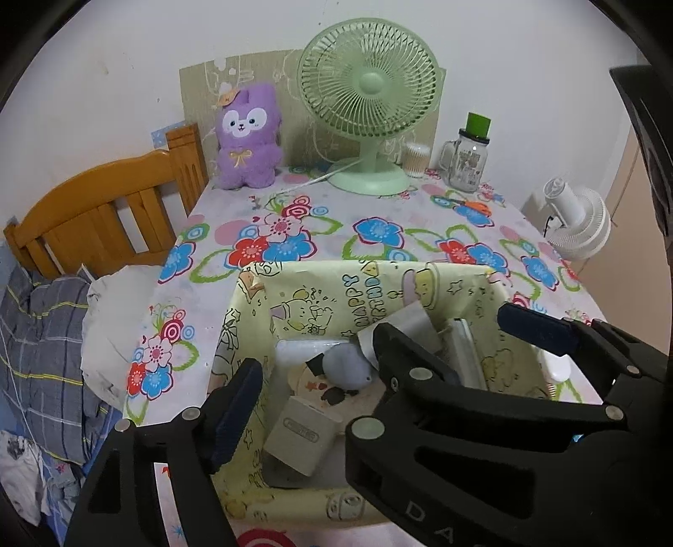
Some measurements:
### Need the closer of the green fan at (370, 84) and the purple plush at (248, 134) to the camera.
green fan

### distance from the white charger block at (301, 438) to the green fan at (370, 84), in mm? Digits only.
409

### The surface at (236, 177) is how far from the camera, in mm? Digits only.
441

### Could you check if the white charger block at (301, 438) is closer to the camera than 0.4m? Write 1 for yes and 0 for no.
1

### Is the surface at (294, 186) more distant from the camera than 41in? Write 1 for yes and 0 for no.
0

